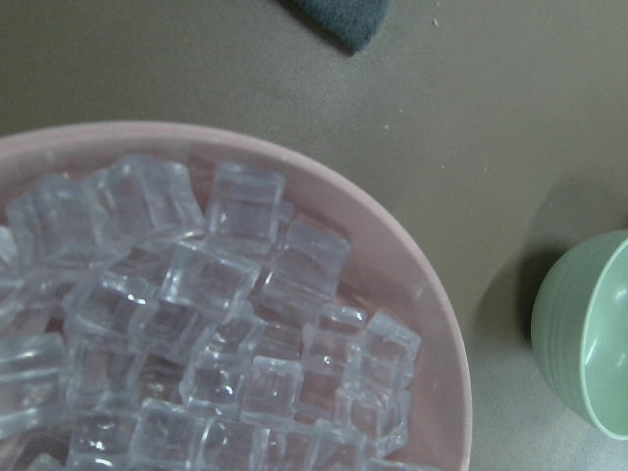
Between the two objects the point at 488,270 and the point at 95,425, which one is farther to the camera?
the point at 488,270

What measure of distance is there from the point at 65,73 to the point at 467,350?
268 millimetres

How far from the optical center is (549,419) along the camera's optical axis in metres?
0.340

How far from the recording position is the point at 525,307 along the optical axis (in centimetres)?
31.6

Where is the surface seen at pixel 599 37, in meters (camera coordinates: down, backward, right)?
(-0.142, -0.327, 0.206)

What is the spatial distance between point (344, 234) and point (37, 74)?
0.444 feet

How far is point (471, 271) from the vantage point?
11.41 inches

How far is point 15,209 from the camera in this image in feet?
0.400

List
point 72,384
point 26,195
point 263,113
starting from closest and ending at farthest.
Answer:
point 26,195, point 72,384, point 263,113

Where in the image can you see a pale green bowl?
(588, 334)

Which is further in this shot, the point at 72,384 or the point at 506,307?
the point at 506,307

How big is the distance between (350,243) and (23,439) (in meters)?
0.123

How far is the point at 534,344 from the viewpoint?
11.65 inches

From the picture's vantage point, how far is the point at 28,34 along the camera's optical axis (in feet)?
0.567

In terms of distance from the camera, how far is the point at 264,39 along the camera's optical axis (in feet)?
0.706

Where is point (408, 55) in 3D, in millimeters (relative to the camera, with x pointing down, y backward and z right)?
(-100, -253, 52)

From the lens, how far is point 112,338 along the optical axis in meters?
0.148

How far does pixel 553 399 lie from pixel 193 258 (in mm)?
317
